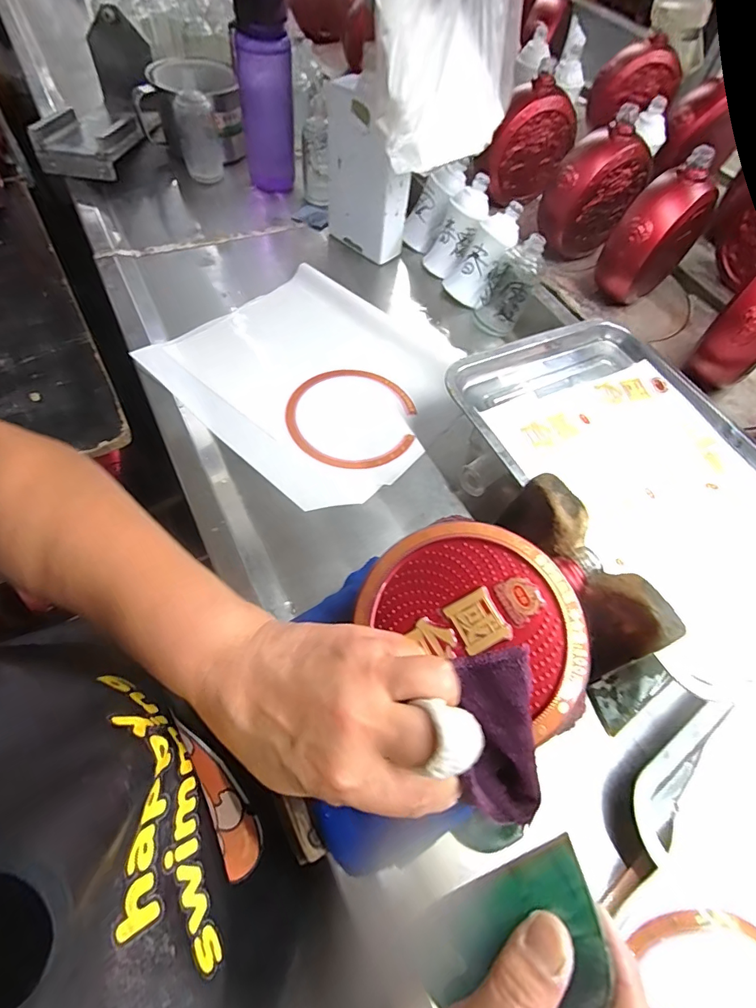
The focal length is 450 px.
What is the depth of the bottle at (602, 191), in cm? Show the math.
Opposite edges: (638, 117), (545, 247)
Real size: about 20.5 cm
Size in pixels = sqrt((638 - 545)^2 + (247 - 117)^2) = 160 px
Distance from the camera = focal length * real size / size in pixels = 450 * 20.5 / 160 = 57.7 cm
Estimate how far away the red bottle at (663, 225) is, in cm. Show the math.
Opposite edges: (714, 149), (599, 293)
Real size: about 21.9 cm
Size in pixels = sqrt((714 - 599)^2 + (293 - 149)^2) = 184 px
Distance from the camera = focal length * real size / size in pixels = 450 * 21.9 / 184 = 53.6 cm
